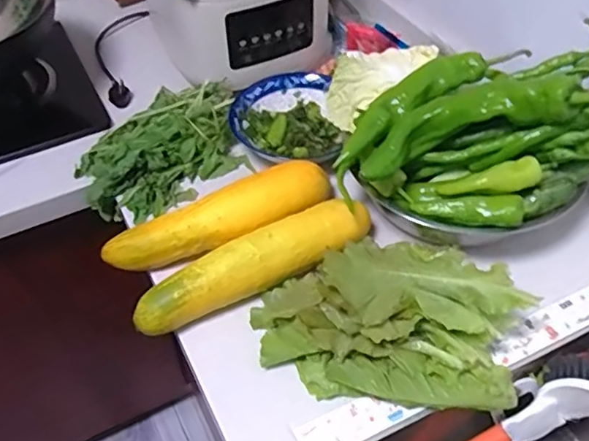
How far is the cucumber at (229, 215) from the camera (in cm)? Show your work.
Endpoints: (109, 264), (324, 171)
True size: about 26.0 cm
Size in pixels = sqrt((324 - 109)^2 + (264 - 171)^2) = 234 px
Focal length: about 560 px
Depth = focal length * true size / size in pixels = 560 * 26.0 / 234 = 62.2 cm
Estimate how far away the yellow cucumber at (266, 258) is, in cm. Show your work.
Endpoints: (132, 317), (368, 213)
True size: about 27.2 cm
Size in pixels = sqrt((368 - 132)^2 + (317 - 213)^2) = 258 px
Depth = focal length * true size / size in pixels = 560 * 27.2 / 258 = 59.0 cm
